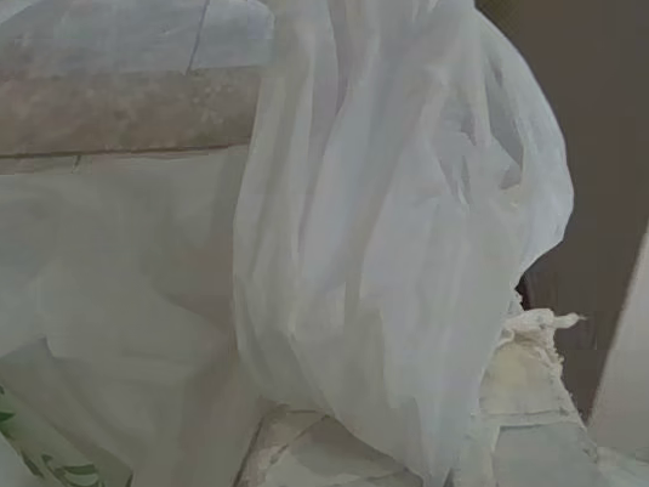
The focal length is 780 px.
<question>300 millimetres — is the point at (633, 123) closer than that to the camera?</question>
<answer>no</answer>
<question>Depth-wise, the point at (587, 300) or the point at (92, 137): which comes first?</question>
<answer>the point at (587, 300)</answer>
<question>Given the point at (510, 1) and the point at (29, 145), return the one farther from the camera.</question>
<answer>the point at (29, 145)</answer>
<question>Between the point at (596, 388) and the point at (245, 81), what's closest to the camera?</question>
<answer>the point at (596, 388)</answer>
